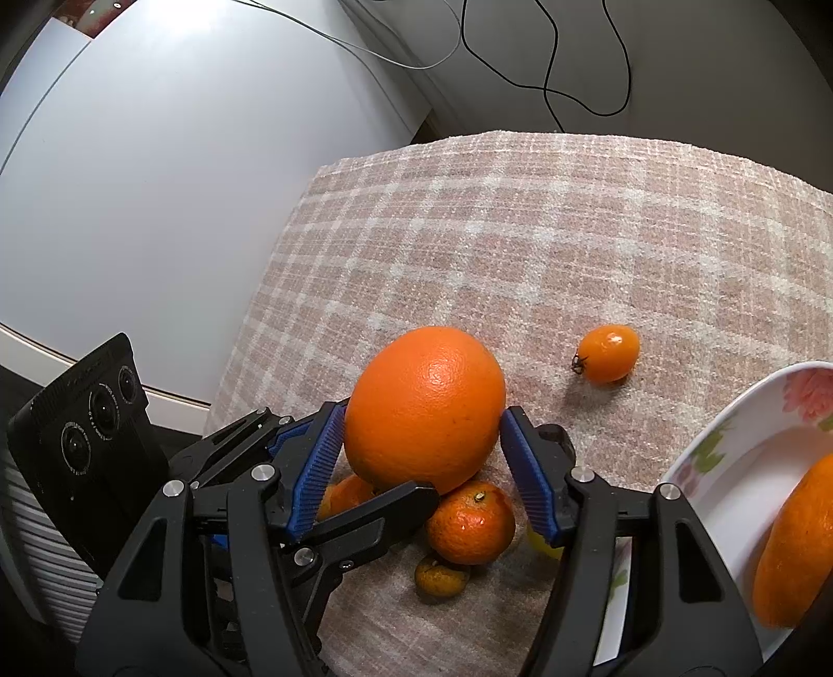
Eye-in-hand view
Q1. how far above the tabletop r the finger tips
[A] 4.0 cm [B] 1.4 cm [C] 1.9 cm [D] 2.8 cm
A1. A

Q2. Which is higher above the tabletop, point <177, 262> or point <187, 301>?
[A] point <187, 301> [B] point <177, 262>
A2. B

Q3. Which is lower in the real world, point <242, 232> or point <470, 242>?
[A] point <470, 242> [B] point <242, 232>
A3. A

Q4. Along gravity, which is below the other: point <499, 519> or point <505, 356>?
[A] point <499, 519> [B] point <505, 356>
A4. B

